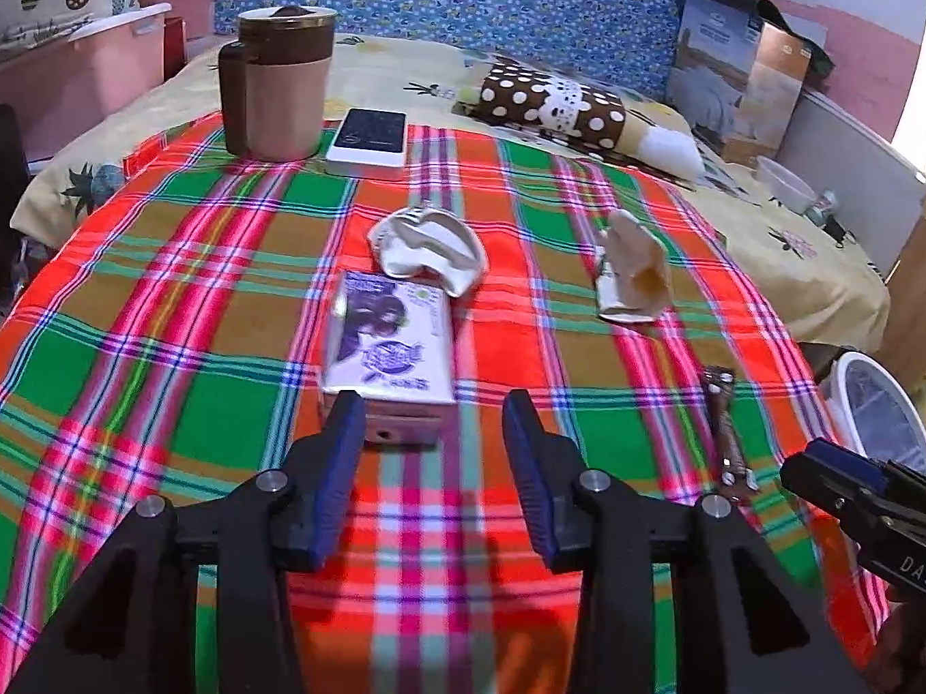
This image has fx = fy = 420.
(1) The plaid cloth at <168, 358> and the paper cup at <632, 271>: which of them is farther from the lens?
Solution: paper cup
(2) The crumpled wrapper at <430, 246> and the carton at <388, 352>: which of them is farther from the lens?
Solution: crumpled wrapper
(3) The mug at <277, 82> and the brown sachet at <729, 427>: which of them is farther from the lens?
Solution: mug
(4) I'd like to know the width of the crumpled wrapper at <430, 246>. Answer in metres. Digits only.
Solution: 0.033
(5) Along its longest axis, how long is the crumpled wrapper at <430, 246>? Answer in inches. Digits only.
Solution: 2.2
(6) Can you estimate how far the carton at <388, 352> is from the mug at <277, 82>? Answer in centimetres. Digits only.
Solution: 25.5
